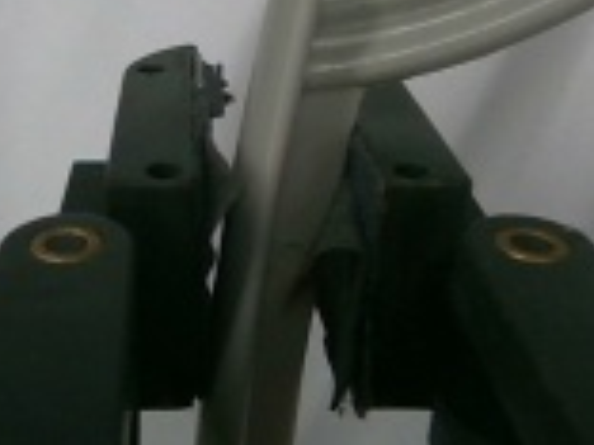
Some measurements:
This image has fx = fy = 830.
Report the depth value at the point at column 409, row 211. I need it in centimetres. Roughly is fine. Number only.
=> 8
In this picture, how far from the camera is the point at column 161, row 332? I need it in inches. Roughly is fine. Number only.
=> 3
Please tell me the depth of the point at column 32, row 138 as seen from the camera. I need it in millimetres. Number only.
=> 162
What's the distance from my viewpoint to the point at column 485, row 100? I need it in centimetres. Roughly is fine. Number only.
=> 14
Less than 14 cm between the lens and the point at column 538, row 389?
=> Yes
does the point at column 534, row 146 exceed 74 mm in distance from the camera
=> Yes
